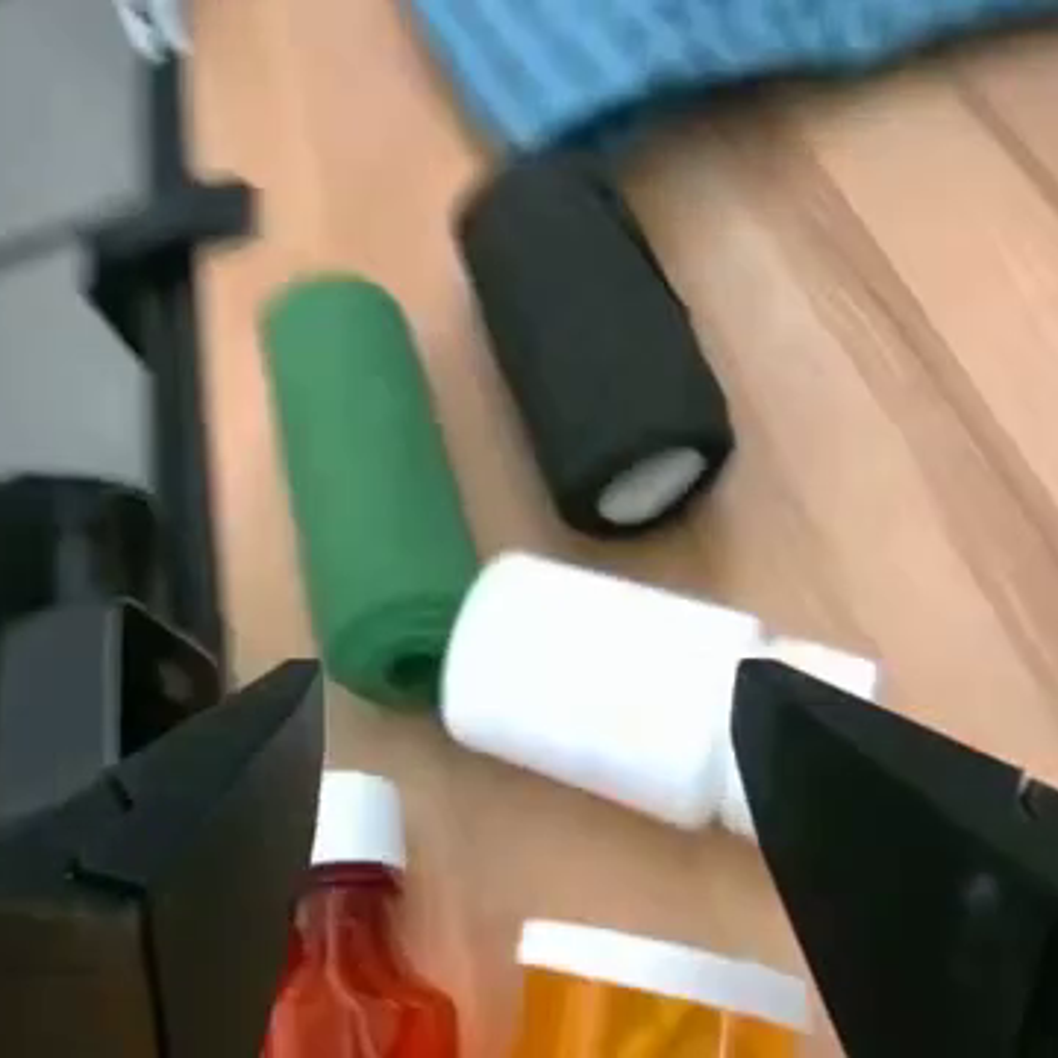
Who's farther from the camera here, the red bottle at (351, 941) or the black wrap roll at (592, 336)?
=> The black wrap roll.
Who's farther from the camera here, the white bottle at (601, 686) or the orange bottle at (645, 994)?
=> The white bottle.
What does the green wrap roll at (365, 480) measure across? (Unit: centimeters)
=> 3.5 cm.
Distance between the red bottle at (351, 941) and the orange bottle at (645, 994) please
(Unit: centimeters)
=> 5.1 cm.
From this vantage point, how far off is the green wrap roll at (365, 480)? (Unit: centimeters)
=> 19.5 cm.
